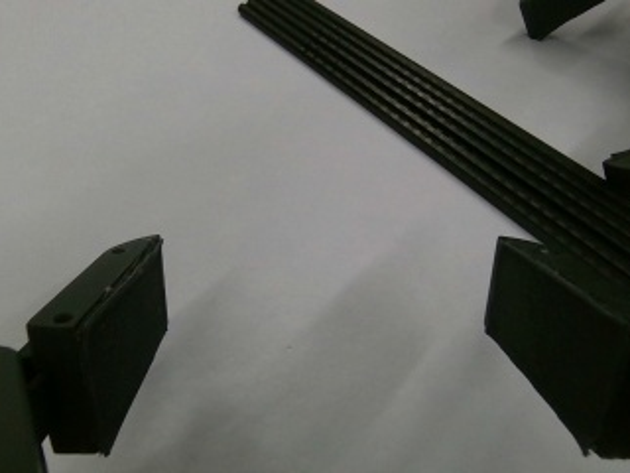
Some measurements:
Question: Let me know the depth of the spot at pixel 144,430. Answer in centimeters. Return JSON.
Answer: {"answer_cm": 10.0}

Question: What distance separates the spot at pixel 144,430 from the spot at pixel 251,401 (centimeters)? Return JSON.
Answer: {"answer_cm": 2.6}

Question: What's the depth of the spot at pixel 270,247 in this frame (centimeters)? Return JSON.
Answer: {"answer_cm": 12.7}

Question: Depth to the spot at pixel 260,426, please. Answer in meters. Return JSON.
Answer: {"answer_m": 0.104}

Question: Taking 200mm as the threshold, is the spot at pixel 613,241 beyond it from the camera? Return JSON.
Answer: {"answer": false}

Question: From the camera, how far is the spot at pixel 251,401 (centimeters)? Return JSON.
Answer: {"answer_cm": 10.6}

